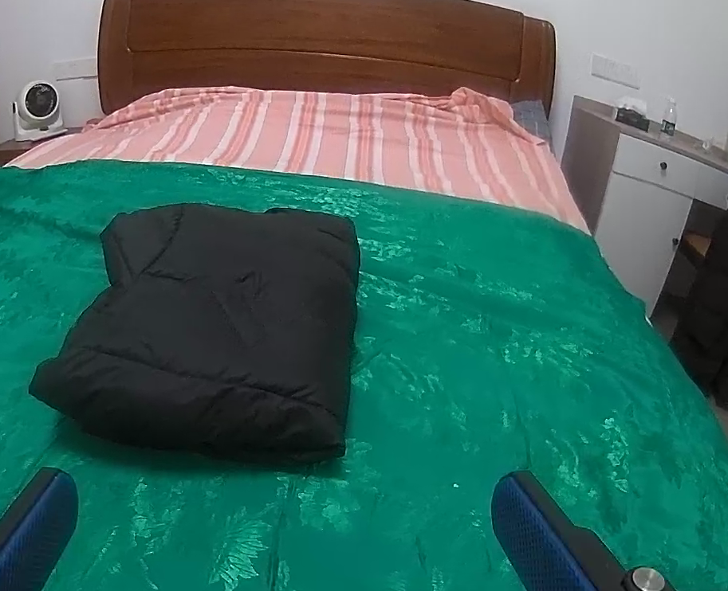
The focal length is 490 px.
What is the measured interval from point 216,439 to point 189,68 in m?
1.747

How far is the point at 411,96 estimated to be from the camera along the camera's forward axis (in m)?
1.672

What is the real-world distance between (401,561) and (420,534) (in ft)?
0.102

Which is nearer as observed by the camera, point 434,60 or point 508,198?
point 508,198

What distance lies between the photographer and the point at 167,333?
392 mm

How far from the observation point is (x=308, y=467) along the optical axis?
410 mm

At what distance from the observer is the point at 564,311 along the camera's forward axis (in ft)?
2.453

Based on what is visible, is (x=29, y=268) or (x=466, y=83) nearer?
(x=29, y=268)

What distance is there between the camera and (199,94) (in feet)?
5.288

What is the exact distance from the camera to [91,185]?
3.378ft

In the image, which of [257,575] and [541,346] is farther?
[541,346]

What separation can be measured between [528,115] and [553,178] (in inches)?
13.68

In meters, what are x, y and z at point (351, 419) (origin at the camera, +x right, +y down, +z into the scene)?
(-0.011, 0.123, 0.478)

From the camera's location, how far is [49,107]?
69.48 inches

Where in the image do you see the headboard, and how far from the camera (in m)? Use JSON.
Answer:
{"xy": [324, 47], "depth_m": 1.673}

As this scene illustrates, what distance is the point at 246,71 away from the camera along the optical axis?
1.696 meters

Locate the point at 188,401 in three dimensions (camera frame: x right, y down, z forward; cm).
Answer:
(-13.4, 8.1, 35.4)

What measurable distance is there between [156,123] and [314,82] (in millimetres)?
605
